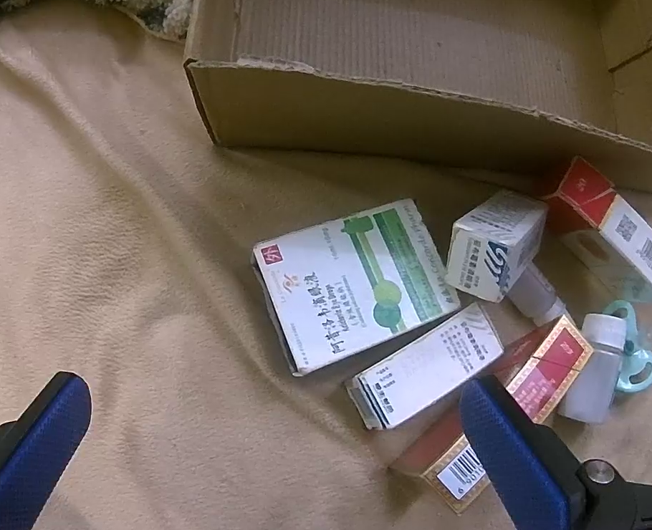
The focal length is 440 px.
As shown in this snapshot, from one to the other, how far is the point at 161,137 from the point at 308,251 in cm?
8.9

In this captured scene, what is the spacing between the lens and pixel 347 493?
0.499 feet

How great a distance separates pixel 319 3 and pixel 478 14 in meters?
0.088

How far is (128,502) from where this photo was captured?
0.470 feet

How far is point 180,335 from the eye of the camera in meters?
0.164

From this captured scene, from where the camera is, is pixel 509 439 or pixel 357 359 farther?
pixel 357 359

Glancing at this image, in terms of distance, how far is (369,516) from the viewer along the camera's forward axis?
0.151 m

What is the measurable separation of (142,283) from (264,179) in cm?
6.7

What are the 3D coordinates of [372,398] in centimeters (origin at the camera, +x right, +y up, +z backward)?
(1.7, -4.6, -14.8)

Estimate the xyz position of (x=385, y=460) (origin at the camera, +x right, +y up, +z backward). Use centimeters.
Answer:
(2.4, -7.6, -15.8)

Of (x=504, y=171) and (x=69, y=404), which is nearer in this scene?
(x=69, y=404)

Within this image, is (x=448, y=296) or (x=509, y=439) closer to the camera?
(x=509, y=439)

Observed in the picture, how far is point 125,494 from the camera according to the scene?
144 mm

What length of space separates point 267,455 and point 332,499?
3.0cm

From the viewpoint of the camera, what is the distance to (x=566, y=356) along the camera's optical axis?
151mm

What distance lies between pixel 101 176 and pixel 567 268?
0.706 ft

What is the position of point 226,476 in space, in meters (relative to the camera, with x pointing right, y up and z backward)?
(-0.037, -0.082, -0.152)

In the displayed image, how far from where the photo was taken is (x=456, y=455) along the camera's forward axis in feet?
0.457

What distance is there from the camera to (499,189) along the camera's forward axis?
0.186m

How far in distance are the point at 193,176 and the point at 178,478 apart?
126 millimetres

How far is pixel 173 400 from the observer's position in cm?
15.7
